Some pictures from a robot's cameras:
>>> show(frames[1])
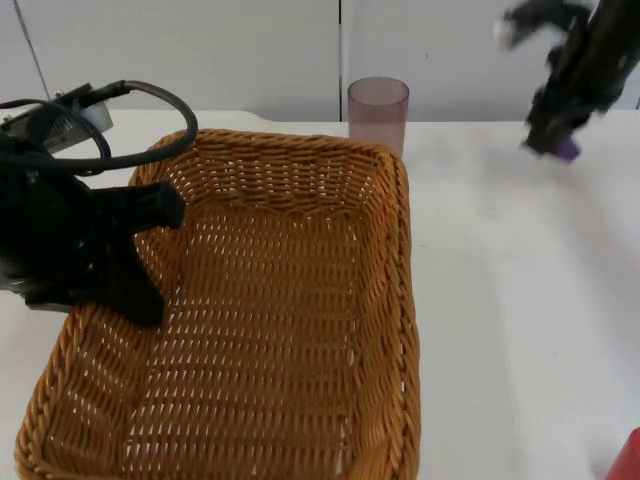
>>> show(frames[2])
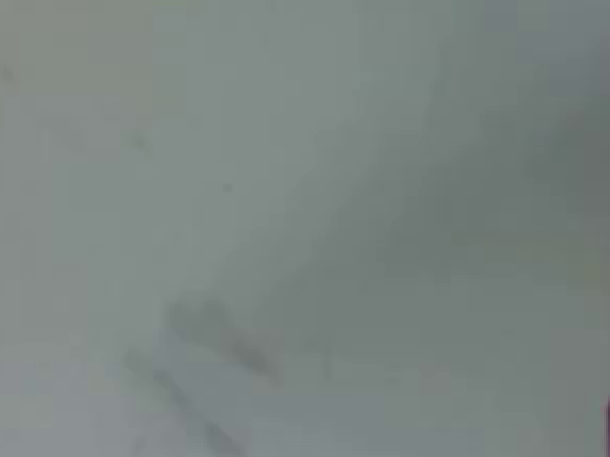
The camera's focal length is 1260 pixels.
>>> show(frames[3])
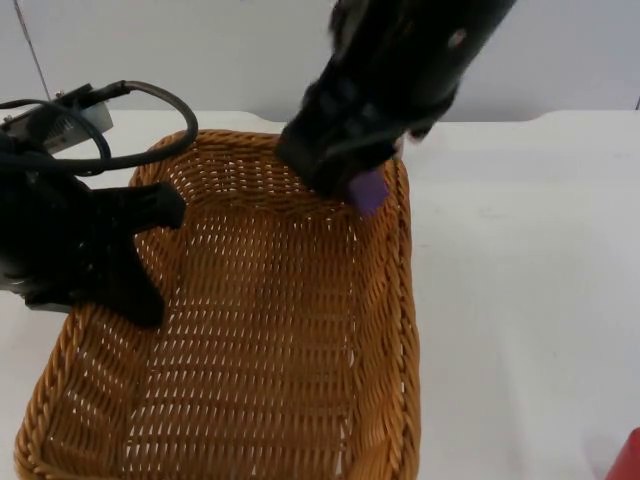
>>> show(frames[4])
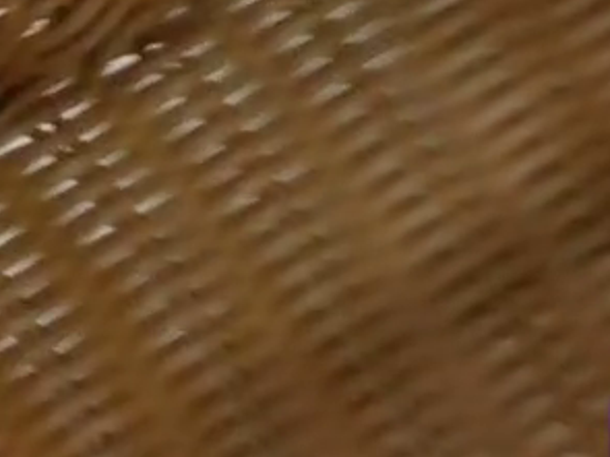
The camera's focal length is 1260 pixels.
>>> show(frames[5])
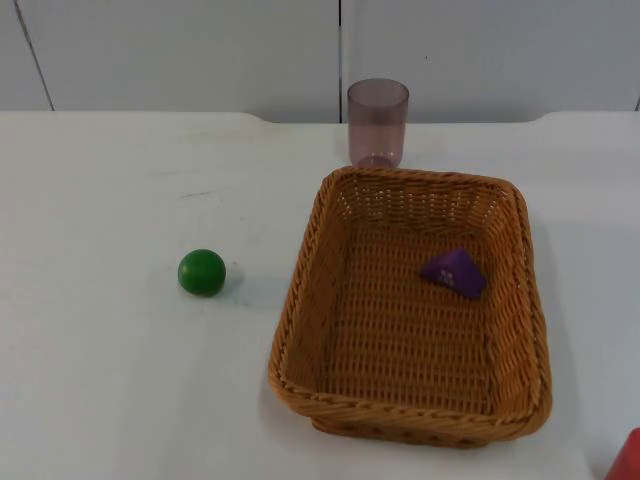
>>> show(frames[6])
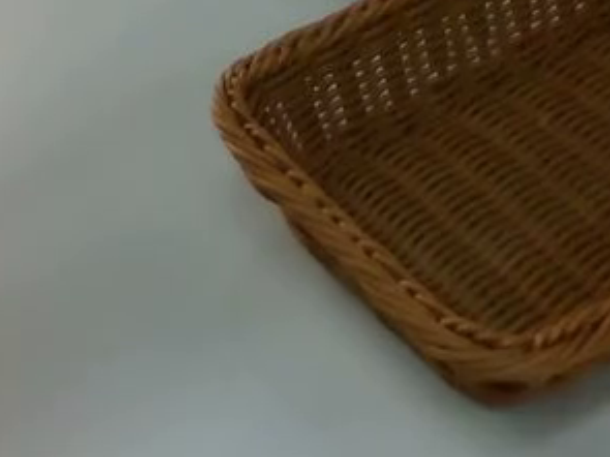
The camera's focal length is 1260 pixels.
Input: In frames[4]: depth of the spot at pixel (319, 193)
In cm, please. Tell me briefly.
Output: The camera is 23.2 cm from the spot at pixel (319, 193).
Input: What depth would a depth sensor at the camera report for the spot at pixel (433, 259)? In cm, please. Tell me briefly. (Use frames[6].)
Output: About 50.9 cm from the camera.
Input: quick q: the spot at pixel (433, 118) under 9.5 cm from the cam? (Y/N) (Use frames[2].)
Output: N
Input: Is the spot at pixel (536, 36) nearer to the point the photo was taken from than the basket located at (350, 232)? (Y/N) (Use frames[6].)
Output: N
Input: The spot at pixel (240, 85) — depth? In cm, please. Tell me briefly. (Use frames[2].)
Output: 18.8 cm.
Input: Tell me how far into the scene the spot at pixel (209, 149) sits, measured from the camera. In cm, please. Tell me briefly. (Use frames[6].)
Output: That's 57.7 cm.
